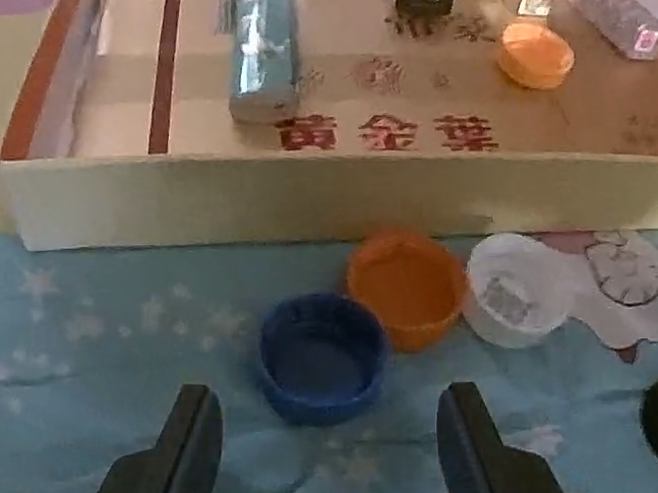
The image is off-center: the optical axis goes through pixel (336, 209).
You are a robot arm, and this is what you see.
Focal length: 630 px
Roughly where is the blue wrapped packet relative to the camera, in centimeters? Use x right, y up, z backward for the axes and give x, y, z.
[-2.5, 6.6, -20.5]

